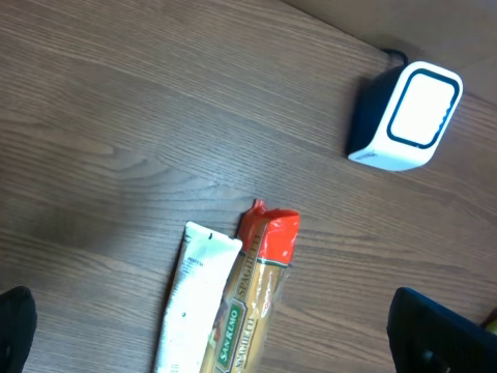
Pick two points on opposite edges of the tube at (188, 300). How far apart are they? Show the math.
Real span ≈ 5.6 cm
Edge pixels: (169, 296), (218, 308)
Apparent span = √((218 − 169)² + (308 − 296)²) = 50 px
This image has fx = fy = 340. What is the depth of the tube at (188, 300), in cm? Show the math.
Distance = focal length × real span ÷ apparent span = 340 × 5.6 ÷ 50 = 38.1 cm
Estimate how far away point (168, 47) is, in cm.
40.2
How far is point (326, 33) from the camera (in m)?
0.449
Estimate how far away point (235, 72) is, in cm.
42.1
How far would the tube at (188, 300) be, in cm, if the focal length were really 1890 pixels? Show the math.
Distance = focal length × real span ÷ apparent span = 1890 × 5.6 ÷ 50 = 211.7 cm
